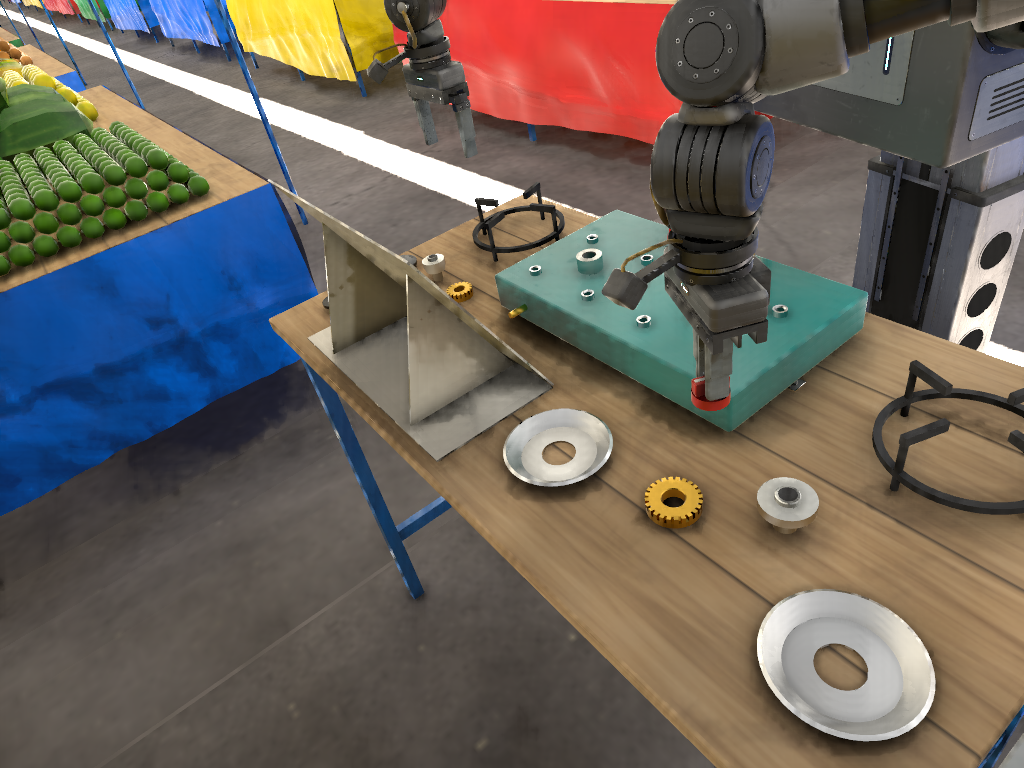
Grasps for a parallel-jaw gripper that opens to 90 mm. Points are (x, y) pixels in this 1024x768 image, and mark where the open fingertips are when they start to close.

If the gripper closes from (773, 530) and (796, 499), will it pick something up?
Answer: No

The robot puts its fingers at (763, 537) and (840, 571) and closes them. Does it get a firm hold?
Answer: No

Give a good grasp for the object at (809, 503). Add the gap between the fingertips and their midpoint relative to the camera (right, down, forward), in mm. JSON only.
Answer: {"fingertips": [[745, 508], [827, 521]], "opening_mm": 77, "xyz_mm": [272, 130, 681]}

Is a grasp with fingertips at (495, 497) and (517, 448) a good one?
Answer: No

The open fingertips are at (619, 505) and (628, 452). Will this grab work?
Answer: No

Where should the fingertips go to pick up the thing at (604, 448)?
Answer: [[540, 501], [552, 448]]

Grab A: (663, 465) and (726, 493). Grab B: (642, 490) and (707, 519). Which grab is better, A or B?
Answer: B

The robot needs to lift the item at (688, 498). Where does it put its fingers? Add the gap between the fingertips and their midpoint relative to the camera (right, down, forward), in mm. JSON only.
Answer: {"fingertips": [[636, 505], [712, 505]], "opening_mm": 80, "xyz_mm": [173, 130, 731]}

